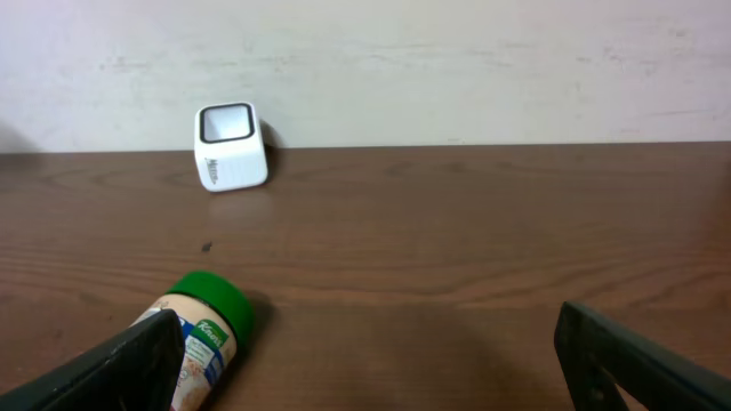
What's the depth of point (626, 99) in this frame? That's 537 mm.
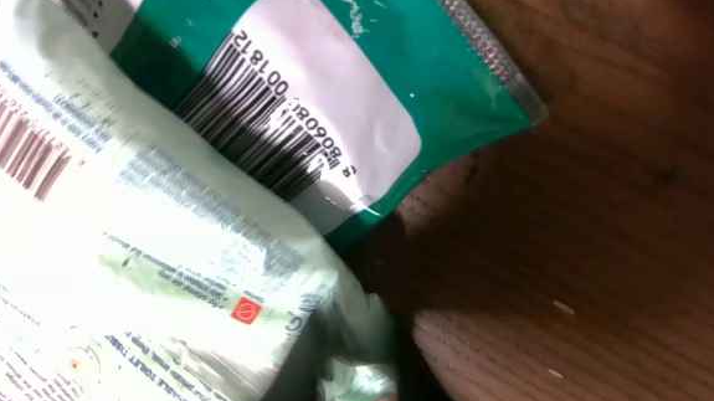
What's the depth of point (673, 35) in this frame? That's 78 mm.
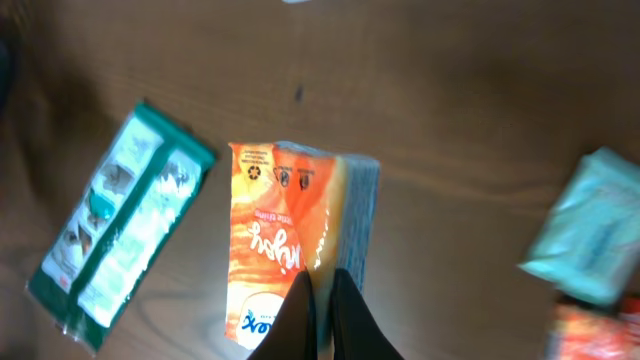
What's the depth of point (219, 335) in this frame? That's 386 mm.
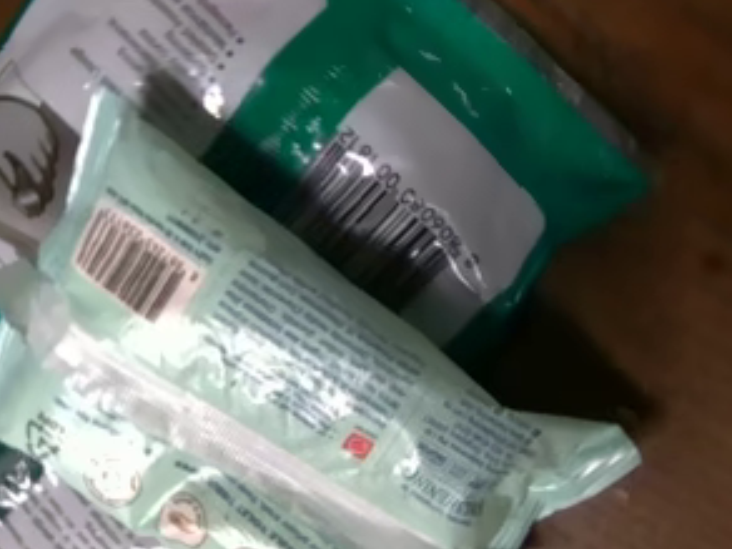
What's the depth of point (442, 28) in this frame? That's 172 mm.
